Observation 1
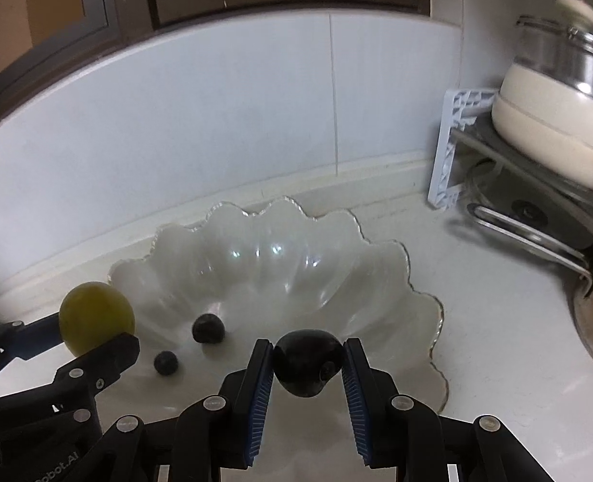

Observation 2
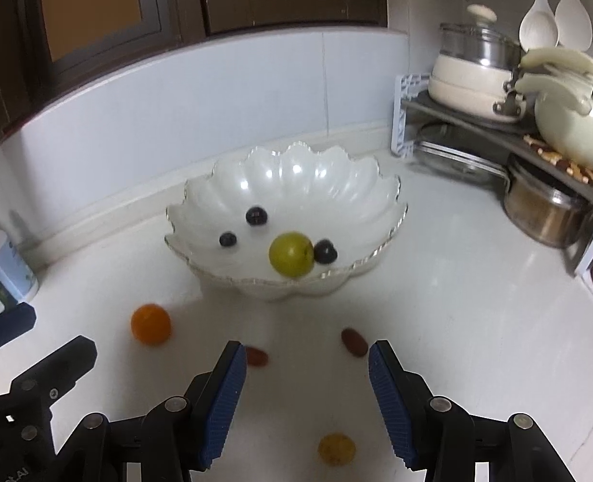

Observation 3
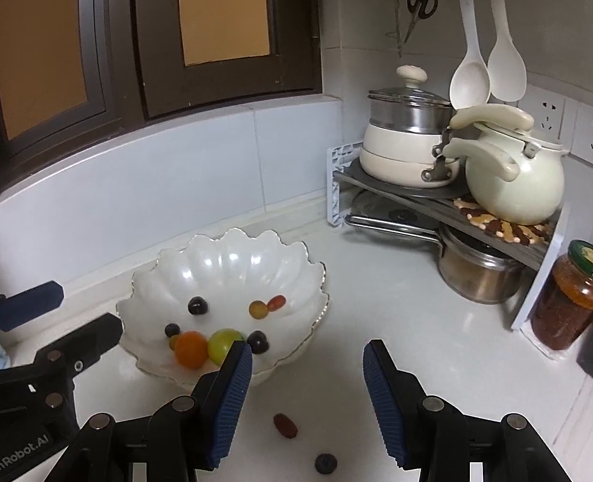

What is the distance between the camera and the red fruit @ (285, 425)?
Approximately 261mm.
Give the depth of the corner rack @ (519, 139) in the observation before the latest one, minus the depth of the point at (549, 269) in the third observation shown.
64mm.
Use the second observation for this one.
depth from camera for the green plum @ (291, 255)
Approximately 298mm.
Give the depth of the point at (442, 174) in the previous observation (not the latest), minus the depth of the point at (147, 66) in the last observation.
103mm.
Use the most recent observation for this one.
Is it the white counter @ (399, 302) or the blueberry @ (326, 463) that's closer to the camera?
The blueberry.
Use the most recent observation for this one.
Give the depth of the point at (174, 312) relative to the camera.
Approximately 407mm.
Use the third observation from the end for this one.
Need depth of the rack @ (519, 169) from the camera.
Approximately 211mm.
